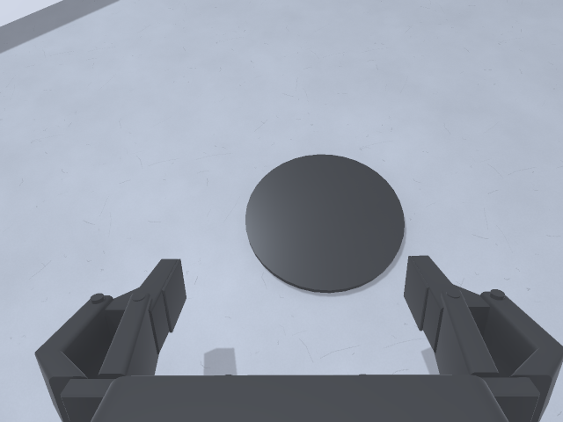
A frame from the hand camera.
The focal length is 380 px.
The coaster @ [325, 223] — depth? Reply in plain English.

The coaster @ [325, 223] is at a depth of 225 mm.

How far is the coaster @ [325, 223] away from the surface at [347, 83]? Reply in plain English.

Between the coaster @ [325, 223] and the surface at [347, 83], the distance is 131 mm.

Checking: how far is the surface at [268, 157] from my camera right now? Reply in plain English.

The surface at [268, 157] lies at roughly 259 mm from the camera.

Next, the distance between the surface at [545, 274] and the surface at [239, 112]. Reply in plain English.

From the surface at [545, 274] to the surface at [239, 112] it is 219 mm.

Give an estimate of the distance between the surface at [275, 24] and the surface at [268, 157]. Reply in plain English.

The segment joining the surface at [275, 24] and the surface at [268, 157] has a length of 155 mm.

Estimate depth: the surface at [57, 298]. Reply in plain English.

In camera coordinates, the surface at [57, 298] has a depth of 211 mm.

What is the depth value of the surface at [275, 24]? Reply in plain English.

The surface at [275, 24] has a depth from the camera of 341 mm.

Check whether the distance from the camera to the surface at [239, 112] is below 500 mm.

Yes

